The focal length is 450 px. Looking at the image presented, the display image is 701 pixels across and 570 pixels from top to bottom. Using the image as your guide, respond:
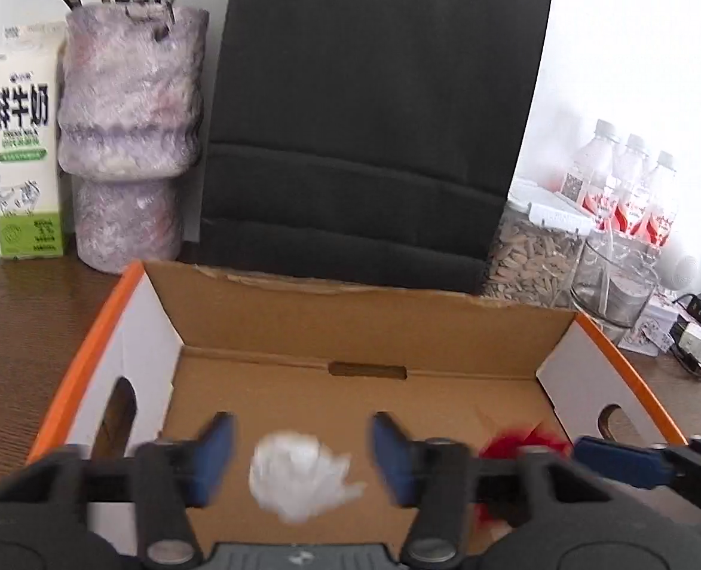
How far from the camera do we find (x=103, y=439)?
0.167 metres

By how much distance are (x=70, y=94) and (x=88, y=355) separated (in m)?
0.244

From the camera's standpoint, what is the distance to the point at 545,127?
0.460m

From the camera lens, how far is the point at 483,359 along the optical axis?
1.097 ft

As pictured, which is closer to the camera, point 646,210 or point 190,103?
point 190,103

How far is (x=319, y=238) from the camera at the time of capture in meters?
0.376

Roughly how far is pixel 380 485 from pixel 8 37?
481mm

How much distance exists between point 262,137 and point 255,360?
0.173m

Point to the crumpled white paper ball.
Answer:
(298, 476)

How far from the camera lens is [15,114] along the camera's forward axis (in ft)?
0.968

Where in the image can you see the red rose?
(522, 439)

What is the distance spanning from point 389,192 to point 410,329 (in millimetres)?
121

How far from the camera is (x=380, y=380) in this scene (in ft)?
1.031

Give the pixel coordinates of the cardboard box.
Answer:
(366, 323)

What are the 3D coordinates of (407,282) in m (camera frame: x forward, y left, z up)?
(0.402, -0.051, 0.003)

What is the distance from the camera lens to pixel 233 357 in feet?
0.976

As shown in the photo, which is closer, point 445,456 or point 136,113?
point 445,456

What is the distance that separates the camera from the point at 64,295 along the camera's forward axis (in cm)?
32.6

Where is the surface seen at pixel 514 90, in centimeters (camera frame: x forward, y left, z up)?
(32.3, -13.6, 15.8)

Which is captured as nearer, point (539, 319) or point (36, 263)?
point (539, 319)
